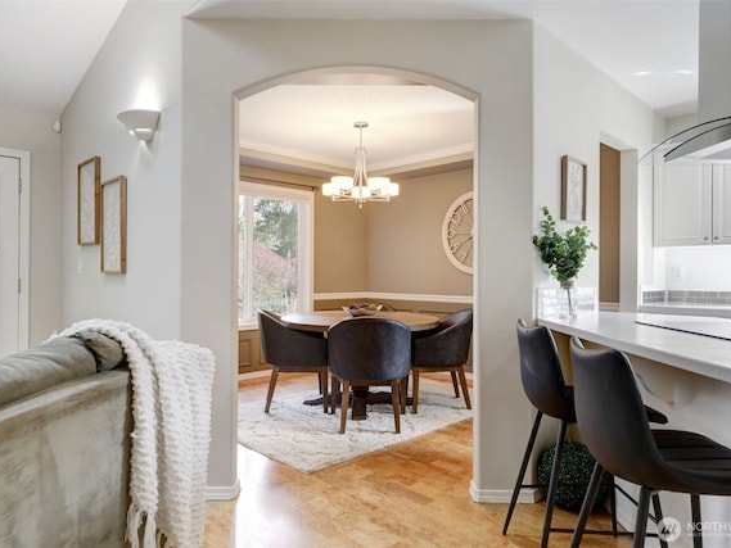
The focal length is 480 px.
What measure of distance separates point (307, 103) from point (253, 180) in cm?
172

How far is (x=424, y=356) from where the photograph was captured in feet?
12.8

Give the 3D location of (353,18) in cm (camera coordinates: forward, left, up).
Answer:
(248, 6, 131)

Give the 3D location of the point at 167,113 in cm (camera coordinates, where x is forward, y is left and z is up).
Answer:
(260, 107, 87)

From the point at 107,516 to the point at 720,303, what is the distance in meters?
4.49

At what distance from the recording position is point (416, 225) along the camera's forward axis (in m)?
5.93

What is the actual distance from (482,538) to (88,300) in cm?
305

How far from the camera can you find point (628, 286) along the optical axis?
3.80 meters

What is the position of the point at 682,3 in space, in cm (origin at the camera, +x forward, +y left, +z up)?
(242, -158, 135)

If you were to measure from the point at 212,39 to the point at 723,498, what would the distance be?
2.88 meters

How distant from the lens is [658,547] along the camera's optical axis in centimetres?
184

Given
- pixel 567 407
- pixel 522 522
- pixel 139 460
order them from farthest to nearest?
pixel 522 522 → pixel 567 407 → pixel 139 460

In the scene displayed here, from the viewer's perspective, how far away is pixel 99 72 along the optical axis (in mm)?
3463

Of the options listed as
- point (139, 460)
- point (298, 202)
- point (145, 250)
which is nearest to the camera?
point (139, 460)

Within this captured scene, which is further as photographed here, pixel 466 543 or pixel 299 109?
pixel 299 109

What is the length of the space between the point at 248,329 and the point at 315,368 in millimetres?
1729

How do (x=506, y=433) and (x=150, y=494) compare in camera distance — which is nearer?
(x=150, y=494)

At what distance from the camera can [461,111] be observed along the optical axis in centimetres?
400

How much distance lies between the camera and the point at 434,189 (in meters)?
5.75

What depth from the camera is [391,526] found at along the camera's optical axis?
2225mm

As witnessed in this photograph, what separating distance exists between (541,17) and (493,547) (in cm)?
254

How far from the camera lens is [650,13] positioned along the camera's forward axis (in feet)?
8.18

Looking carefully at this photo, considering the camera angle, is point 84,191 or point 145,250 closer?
point 145,250
